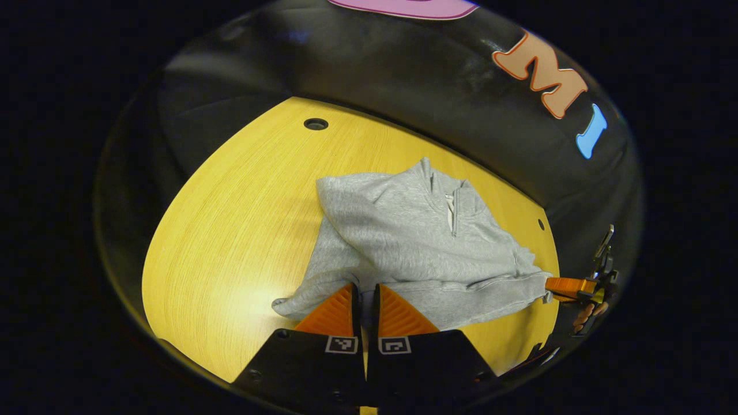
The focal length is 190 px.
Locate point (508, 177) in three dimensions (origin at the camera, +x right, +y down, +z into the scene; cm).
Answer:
(45.6, -11.8, 46.6)

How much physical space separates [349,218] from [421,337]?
0.549ft

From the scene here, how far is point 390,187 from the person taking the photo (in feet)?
0.956

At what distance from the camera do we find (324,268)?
0.188 metres

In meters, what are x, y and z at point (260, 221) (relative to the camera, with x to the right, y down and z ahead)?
(-0.140, 0.018, 0.211)

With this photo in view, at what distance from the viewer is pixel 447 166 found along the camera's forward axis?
423 millimetres

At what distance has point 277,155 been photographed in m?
0.280

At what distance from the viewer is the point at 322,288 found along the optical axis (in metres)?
0.158

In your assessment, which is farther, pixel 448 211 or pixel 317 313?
pixel 448 211

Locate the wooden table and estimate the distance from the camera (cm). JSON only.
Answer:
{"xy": [230, 230], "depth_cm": 18.9}

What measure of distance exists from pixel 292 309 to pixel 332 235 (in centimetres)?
10.7

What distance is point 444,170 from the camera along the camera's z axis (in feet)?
1.348

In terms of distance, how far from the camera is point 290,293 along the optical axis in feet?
0.578

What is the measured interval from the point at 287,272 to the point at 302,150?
0.236 metres

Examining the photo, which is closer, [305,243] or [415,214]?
[305,243]

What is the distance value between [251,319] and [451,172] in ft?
1.634

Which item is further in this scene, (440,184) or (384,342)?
(440,184)

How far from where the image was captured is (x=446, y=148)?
0.468m
